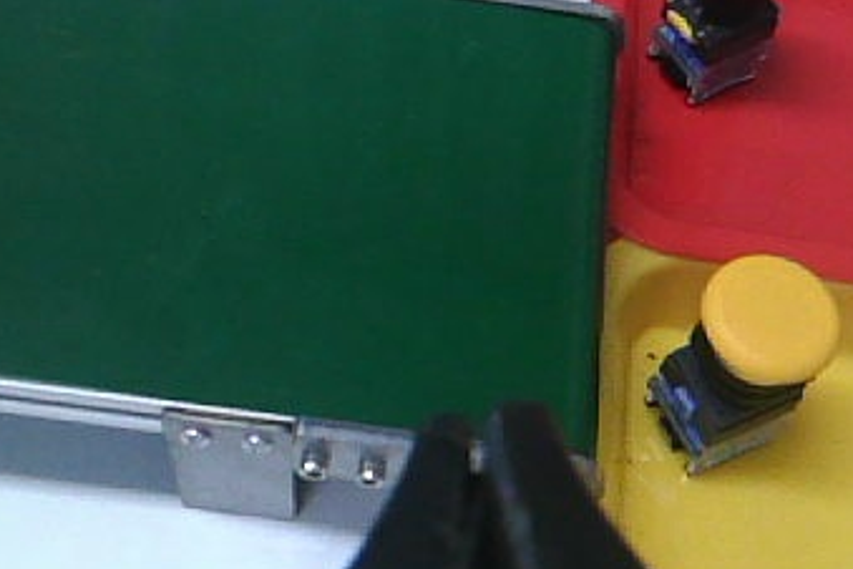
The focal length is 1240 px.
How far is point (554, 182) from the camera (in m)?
0.360
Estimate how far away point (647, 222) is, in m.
0.400
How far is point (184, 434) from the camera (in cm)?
31.7
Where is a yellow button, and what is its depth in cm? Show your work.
Location: (771, 323)
Edge pixels: (703, 319), (839, 319)
Apparent span = 839 - 703 = 136 px
Physical span ~ 3.6 cm
Depth = focal length * physical span / apparent span = 1240 * 3.6 / 136 = 32.8 cm
